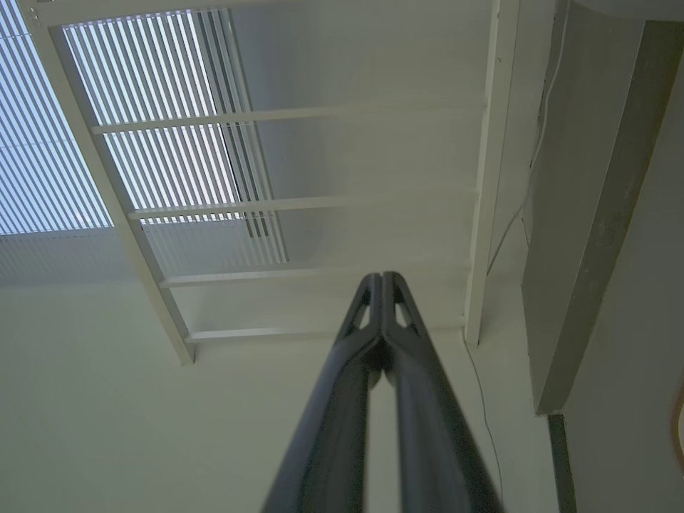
- Say how far the point at (64, 343) is from the point at (57, 175). Use inches. Round it.
- 21 inches
- How much distance separates the camera from the point at (57, 175) in inches? Round it.
- 43 inches
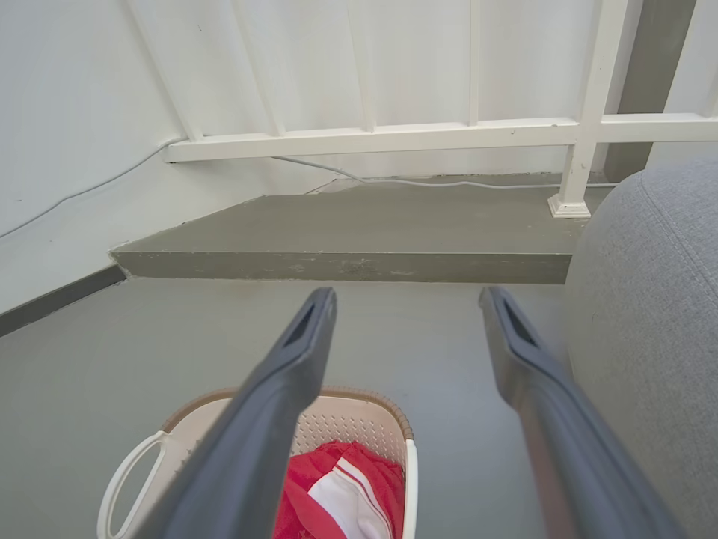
- Say how far the point at (482, 448) is from the point at (616, 413). Use inches. Round it.
- 9 inches
- How much distance separates the camera from the point at (85, 130) in inches? Round it.
- 29 inches
